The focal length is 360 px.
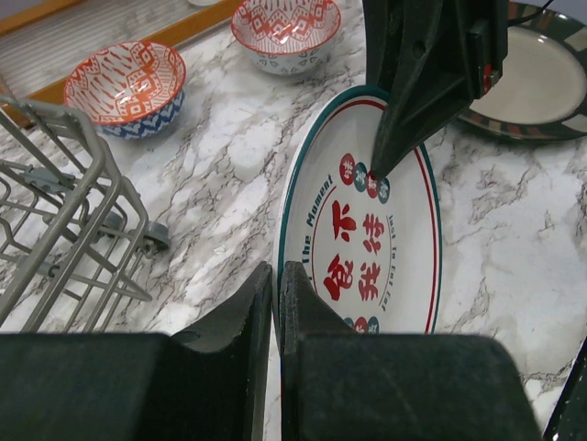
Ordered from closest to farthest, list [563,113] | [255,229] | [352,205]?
1. [352,205]
2. [255,229]
3. [563,113]

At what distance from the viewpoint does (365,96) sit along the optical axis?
0.201 meters

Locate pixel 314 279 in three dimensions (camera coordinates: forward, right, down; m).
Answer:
(0.187, 0.009, 0.028)

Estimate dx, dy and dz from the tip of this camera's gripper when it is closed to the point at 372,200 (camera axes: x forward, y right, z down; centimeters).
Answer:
(8.5, 5.7, -3.4)

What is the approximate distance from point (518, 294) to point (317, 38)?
0.346 m

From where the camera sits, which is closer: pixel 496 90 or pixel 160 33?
pixel 496 90

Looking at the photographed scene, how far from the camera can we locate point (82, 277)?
0.964 feet

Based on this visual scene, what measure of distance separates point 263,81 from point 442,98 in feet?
0.815

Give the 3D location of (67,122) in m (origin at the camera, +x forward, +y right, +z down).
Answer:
(0.189, -0.122, -0.055)

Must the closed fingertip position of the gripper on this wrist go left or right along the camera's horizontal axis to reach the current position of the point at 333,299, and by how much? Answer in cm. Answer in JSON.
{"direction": "right", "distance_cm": 2.8}

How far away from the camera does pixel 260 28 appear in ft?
1.396

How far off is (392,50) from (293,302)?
175 mm

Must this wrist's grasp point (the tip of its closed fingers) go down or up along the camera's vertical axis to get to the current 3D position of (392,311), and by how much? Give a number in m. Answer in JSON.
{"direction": "down", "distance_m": 0.043}

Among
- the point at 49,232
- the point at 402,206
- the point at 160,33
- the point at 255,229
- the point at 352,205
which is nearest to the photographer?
the point at 49,232

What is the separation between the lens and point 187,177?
0.359 meters

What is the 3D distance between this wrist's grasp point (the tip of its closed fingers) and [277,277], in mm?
27

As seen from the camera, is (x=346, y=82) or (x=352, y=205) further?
(x=346, y=82)

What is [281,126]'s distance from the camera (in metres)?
0.387

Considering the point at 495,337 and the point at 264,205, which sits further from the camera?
the point at 264,205

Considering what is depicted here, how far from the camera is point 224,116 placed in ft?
1.302

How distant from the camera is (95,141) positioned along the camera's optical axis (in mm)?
178

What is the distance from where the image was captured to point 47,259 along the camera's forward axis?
0.319m

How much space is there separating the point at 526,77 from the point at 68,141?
1.670 feet

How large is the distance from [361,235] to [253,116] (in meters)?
0.230

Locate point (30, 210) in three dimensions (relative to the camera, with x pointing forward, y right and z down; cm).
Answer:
(30.4, -22.7, -1.2)

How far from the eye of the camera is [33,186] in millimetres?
272

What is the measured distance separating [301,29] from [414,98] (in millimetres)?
280
